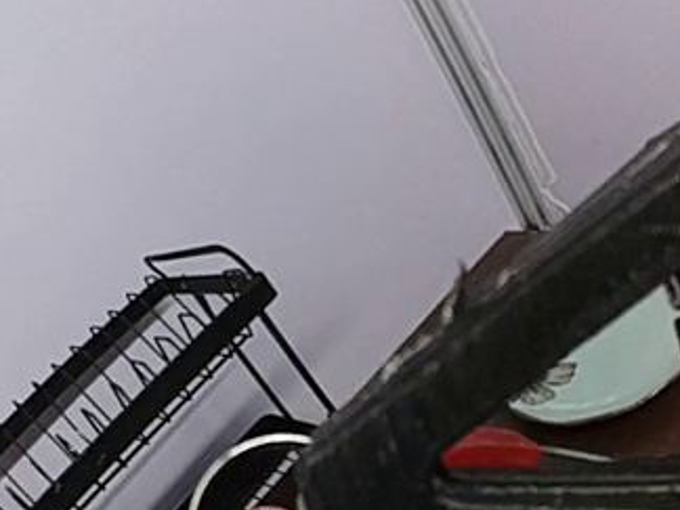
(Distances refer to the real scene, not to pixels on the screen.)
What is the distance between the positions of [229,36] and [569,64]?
14.43 inches

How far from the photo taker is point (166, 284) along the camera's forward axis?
61.0 centimetres

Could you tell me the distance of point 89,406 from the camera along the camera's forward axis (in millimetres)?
585

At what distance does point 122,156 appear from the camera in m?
0.63

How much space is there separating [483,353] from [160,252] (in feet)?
1.99

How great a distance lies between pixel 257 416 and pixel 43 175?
31.7 cm

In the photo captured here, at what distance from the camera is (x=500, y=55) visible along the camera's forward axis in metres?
0.80

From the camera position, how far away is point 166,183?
0.66m

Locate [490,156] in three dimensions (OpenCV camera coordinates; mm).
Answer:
(190, -128, 884)

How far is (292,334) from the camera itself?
0.73 metres

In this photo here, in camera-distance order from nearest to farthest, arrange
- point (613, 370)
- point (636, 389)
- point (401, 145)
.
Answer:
point (636, 389) < point (613, 370) < point (401, 145)

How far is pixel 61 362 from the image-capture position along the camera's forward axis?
1.960ft

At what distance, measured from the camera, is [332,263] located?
2.487 ft

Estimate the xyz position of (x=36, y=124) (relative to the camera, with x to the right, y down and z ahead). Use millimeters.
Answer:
(-272, -118, 589)

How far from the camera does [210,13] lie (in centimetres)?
67.8

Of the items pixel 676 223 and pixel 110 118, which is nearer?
pixel 676 223

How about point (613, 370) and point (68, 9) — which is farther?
point (68, 9)

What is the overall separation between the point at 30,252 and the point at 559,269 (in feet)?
1.95

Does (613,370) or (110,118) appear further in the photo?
(110,118)

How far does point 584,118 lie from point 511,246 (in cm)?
18.7

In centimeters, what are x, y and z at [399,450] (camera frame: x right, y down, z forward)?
(0.6, 2.1, 7.5)

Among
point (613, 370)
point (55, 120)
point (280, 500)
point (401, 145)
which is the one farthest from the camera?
point (401, 145)

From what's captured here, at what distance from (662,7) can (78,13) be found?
0.55 meters
